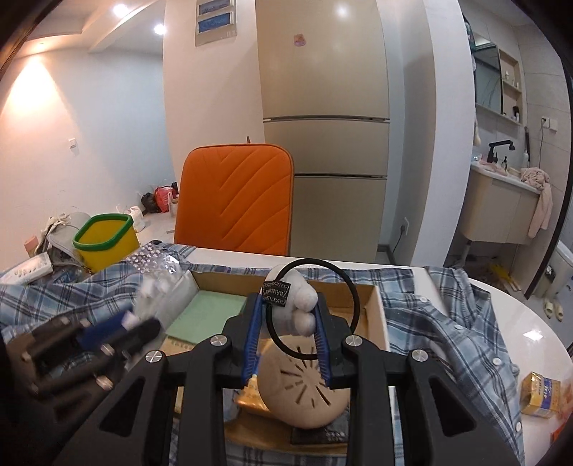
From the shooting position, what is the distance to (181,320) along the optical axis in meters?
0.22

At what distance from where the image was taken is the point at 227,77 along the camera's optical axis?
111.0cm

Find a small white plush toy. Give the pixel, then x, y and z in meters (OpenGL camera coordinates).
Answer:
(299, 308), at (0.007, -0.034, -0.108)

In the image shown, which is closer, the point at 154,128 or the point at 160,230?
the point at 160,230

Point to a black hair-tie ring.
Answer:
(353,290)

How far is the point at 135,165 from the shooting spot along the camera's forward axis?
2.30 meters

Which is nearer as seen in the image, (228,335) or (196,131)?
(228,335)

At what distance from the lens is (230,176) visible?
0.43 meters

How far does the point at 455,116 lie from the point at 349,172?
24.53 inches

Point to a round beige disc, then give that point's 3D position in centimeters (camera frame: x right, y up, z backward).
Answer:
[304, 387], at (1.3, -10.6, -13.4)

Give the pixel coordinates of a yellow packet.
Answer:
[541,394]

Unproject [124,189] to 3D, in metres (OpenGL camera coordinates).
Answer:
(-2.104, 0.680, -2.237)

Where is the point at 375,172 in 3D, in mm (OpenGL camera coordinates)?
(371, 287, -837)

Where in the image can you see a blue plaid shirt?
(448, 315)

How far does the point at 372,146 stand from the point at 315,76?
363 mm

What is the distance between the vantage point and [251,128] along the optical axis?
1.29 metres

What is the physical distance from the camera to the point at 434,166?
813 mm

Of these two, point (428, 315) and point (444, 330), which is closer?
point (444, 330)

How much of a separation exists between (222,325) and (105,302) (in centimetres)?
18.0

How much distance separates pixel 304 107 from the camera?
2.461 ft

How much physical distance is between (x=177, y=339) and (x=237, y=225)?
283mm

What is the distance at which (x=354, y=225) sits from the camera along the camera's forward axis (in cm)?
97.8

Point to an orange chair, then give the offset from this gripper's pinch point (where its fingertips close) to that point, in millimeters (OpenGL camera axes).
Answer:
[236, 201], offset (-100, 117, -299)
